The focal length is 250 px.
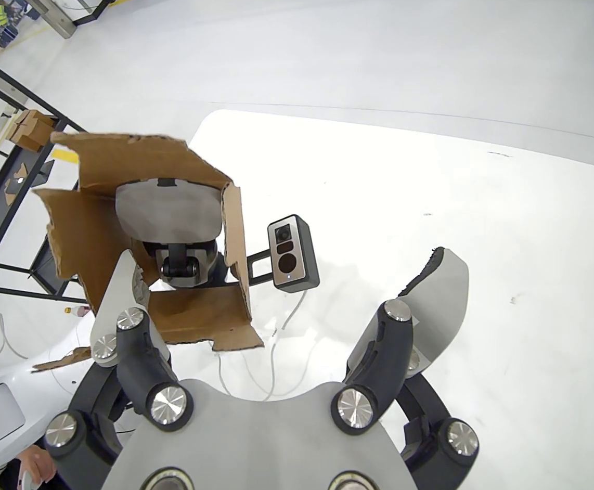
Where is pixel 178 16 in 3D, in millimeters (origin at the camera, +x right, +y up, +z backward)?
(-1115, 2155, -2053)

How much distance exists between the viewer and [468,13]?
1254mm

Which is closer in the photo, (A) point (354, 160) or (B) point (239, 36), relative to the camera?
(A) point (354, 160)

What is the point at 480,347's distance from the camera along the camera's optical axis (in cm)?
34.2

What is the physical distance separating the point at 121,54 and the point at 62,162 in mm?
1246

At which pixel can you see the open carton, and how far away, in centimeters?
(126, 171), 11.2 centimeters

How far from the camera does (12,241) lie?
1.80m

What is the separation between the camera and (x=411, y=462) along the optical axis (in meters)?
0.07

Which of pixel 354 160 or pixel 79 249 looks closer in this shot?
pixel 79 249

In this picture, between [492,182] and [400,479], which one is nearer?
[400,479]

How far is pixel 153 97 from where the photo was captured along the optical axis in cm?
177.0

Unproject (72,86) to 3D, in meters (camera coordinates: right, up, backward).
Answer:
(-2.380, 1.679, -2.245)

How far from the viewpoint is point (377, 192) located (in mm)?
443

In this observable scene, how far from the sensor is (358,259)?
42.1cm

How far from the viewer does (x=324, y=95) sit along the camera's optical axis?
1357 millimetres

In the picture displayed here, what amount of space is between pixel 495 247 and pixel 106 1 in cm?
466.9

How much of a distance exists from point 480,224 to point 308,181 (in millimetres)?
293

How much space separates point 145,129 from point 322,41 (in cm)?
136.1

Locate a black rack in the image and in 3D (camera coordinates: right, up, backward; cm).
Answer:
(1, 188), at (-125.6, 23.8, -87.6)
